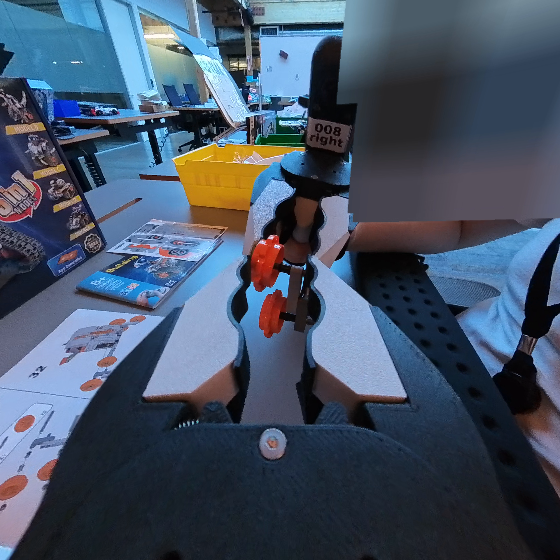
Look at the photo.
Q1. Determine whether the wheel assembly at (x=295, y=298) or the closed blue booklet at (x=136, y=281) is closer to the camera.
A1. the wheel assembly

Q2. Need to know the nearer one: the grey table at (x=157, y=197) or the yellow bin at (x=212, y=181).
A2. the yellow bin

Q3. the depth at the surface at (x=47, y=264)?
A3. roughly 31.4 cm

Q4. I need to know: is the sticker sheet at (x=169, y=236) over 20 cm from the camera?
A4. yes

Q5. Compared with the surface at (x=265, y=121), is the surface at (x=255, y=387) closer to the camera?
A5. yes

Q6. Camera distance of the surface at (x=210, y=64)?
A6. roughly 111.9 cm

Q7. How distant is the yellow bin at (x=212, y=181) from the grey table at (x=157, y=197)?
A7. roughly 19.4 cm

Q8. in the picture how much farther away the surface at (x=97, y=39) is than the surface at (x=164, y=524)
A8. roughly 417.9 cm

